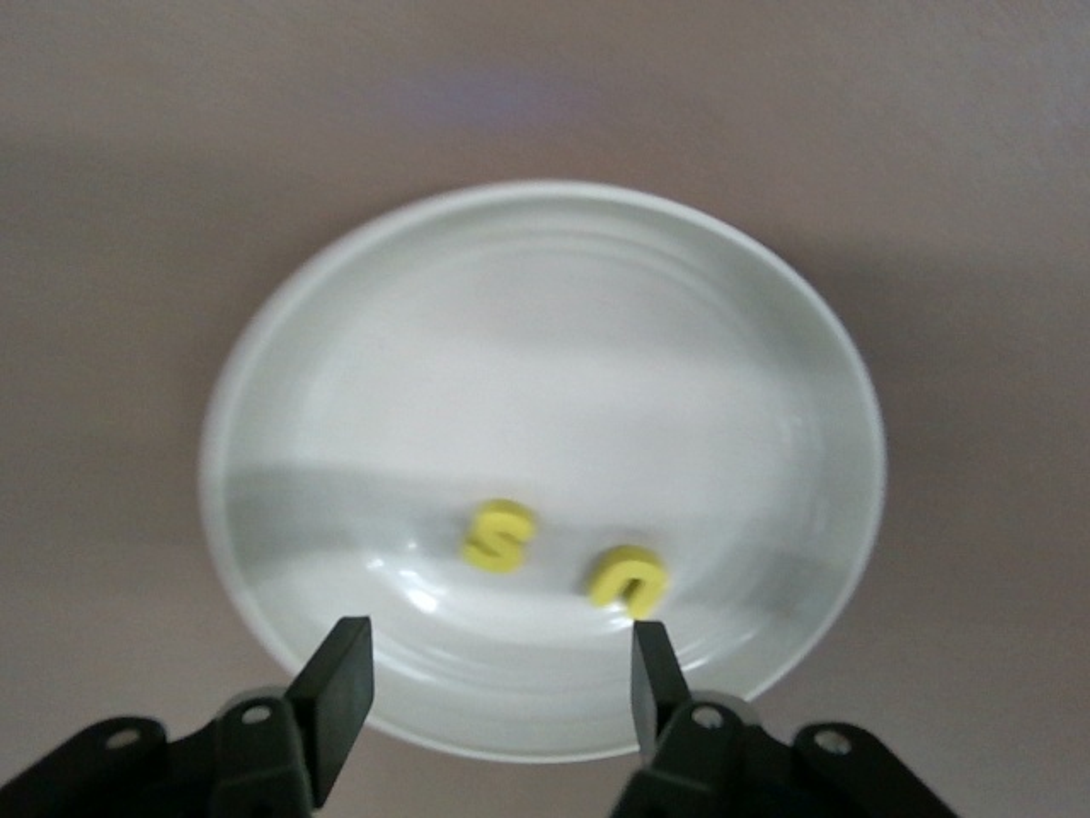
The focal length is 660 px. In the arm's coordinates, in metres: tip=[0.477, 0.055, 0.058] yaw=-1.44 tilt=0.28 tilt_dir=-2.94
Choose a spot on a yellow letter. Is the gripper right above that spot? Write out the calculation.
Yellow letter: pixel (501, 529)
Where the gripper would land: (510, 536)
Gap right in the image ~ -0.003 m
Gap up in the image ~ 0.002 m
Image right, in the arm's axes = (cos(yaw), sin(yaw)) = (cos(-1.44), sin(-1.44)) = (0.130, -0.991)
Image up, in the arm's axes = (-sin(yaw), cos(yaw)) = (0.991, 0.130)
Move = gap right * image right + gap up * image up = -0.003 * (0.130, -0.991) + 0.002 * (0.991, 0.130) = (0.002, 0.003) m
New position = tip + move = (0.477, 0.055) + (0.002, 0.003) = (0.479, 0.058) m
Distance to move = sqrt(0.002**2 + 0.003**2) = 0.004 m
Lined up (within 0.02 m)? 0.004 < 0.02, so yes
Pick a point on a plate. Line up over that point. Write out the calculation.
Plate: pixel (585, 353)
Where the gripper would land: (510, 536)
Gap right in the image ~ 0.024 m
Gap up in the image ~ 0.059 m
Image right, in the arm's axes = (cos(yaw), sin(yaw)) = (cos(-1.44), sin(-1.44)) = (0.130, -0.991)
Image up, in the arm's axes = (-sin(yaw), cos(yaw)) = (0.991, 0.130)
Move = gap right * image right + gap up * image up = 0.024 * (0.130, -0.991) + 0.059 * (0.991, 0.130) = (0.062, -0.016) m
New position = tip + move = (0.477, 0.055) + (0.062, -0.016) = (0.539, 0.039) m
Distance to move = sqrt(0.062**2 + (-0.016)**2) = 0.064 m
Already lined up (within 0.02 m)? 0.064 >= 0.02, so no
